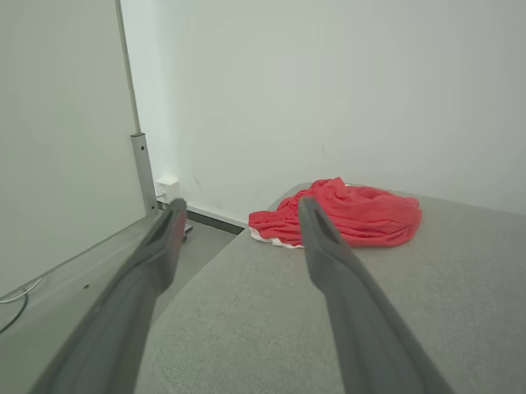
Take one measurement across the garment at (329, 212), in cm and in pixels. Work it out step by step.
Physical span ≈ 23.8 cm
Endpoints: (254, 212), (421, 212)
Apparent span = 421 − 254 = 167 px
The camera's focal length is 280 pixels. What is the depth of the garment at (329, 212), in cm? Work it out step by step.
Depth = focal length × physical span / apparent span = 280 × 23.8 / 167 = 39.9 cm
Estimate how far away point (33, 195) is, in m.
0.695
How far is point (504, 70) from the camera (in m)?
0.506
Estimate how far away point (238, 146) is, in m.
0.883
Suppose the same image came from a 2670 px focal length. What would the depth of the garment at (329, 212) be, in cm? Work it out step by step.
Depth = focal length × physical span / apparent span = 2670 × 23.8 / 167 = 380.5 cm
